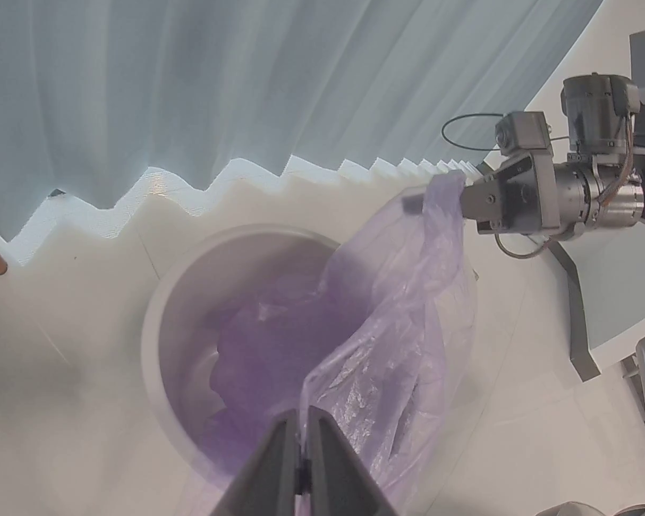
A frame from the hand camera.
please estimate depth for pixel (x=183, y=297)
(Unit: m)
0.214 meters.
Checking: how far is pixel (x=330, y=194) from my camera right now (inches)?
32.7 inches.
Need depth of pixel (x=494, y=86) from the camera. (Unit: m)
1.052 meters.
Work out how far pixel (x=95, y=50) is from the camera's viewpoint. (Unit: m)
0.233 meters.
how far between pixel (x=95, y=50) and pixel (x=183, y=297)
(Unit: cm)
35.3 centimeters.
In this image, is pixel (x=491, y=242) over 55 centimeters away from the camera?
Yes.
